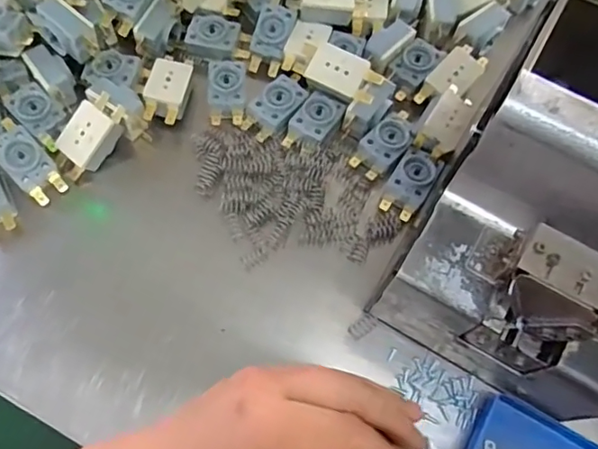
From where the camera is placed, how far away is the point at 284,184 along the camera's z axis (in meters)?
0.350

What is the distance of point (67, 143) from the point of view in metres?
0.339

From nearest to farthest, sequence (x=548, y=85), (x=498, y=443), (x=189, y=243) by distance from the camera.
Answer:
(x=548, y=85) → (x=498, y=443) → (x=189, y=243)

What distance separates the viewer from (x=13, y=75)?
1.191 feet

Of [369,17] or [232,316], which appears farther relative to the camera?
[369,17]

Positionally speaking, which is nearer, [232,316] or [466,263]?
[466,263]

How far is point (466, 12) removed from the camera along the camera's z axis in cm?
40.3

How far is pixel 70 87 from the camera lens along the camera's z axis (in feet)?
1.196

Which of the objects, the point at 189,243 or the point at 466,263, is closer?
the point at 466,263

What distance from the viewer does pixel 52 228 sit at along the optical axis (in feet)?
1.092

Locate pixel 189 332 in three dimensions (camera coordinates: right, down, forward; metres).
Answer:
(-0.067, 0.066, 0.313)

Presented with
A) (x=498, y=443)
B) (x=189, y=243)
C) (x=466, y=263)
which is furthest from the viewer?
(x=189, y=243)

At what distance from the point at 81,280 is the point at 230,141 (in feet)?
0.443

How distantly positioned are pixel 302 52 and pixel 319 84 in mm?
31

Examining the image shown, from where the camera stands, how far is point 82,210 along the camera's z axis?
341mm

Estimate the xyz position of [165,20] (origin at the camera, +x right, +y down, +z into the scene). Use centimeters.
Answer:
(-9.7, -14.6, 38.0)

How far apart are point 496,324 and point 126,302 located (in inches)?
8.38

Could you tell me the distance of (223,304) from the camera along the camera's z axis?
0.320 metres

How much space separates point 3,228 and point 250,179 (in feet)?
0.533

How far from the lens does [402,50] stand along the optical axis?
385 millimetres

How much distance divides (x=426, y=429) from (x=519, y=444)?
0.052 metres

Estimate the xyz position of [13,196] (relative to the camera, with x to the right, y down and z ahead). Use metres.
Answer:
(-0.186, -0.018, 0.332)

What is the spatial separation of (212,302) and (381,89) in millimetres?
181
